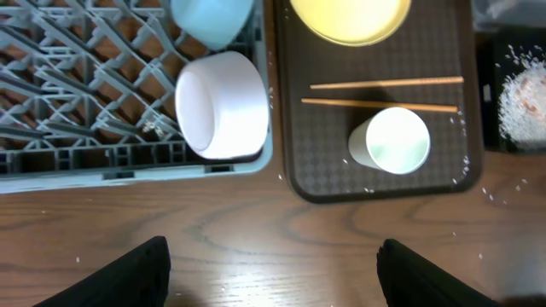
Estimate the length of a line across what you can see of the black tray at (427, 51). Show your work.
Actual span: about 29.7 cm
Edges: (281, 103), (477, 89)
Apparent span = sqrt((477 - 281)^2 + (103 - 89)^2) = 196 px
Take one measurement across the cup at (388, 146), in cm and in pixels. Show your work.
Actual span: about 7.5 cm
Edges: (382, 169), (400, 107)
Apparent span = sqrt((400 - 382)^2 + (169 - 107)^2) = 65 px
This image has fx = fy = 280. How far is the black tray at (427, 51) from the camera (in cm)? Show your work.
Distance from the camera = focal length * actual span / apparent span = 280 * 29.7 / 196 = 42.4 cm
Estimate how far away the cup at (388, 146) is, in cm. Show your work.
Distance from the camera = focal length * actual span / apparent span = 280 * 7.5 / 65 = 32.3 cm
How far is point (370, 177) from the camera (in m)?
0.396
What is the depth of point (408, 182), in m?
0.404
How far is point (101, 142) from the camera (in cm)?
34.2
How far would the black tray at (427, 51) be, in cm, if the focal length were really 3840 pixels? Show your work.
Distance from the camera = focal length * actual span / apparent span = 3840 * 29.7 / 196 = 581.9 cm
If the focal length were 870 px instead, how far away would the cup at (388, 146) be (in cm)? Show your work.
Distance from the camera = focal length * actual span / apparent span = 870 * 7.5 / 65 = 100.4 cm
